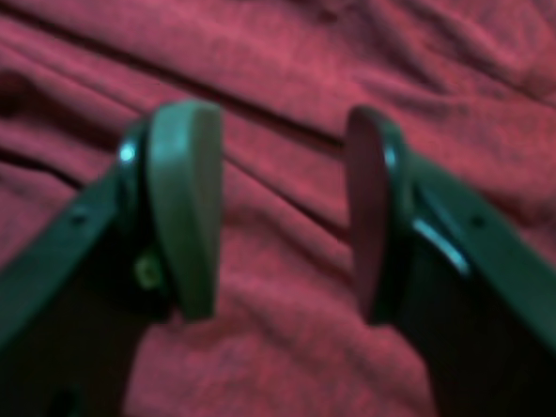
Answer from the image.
Which object has the greater depth, the spot at pixel (x=79, y=281) or the spot at pixel (x=304, y=170)? Use a full sentence.

Seen from the camera, of the spot at pixel (x=79, y=281) and the spot at pixel (x=304, y=170) the further one is the spot at pixel (x=304, y=170).

Is the spot at pixel (x=23, y=186) more remote from the camera than the spot at pixel (x=491, y=364)? Yes or no?

Yes.

Of the spot at pixel (x=430, y=90) and the spot at pixel (x=141, y=267), which one is farther from the camera? Use a full sentence.

Of the spot at pixel (x=141, y=267) and the spot at pixel (x=430, y=90), the camera is farther from the spot at pixel (x=430, y=90).

What's the camera depth reading for the spot at pixel (x=473, y=69)? Use a full sentence.

The camera is separated from the spot at pixel (x=473, y=69) by 0.23 meters.

